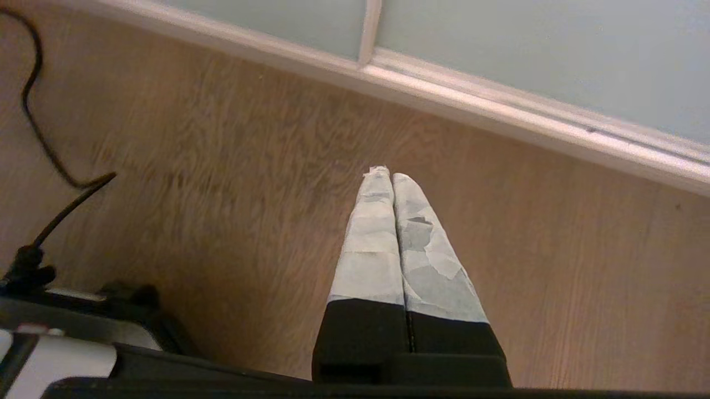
Prompt: How far back from the lens is the floor at (232, 182)?
a. 244 cm
b. 131 cm
c. 455 cm
d. 70 cm
Response: d.

Prompt: Please compute the straight-line distance between the surface at (654, 204) and the floor at (232, 182).
a. 18 cm
b. 89 cm
c. 31 cm
d. 52 cm
Response: b.

Prompt: Compared with the surface at (132, 34), is the surface at (420, 25) closer to the camera?
a. No
b. Yes
Response: b.

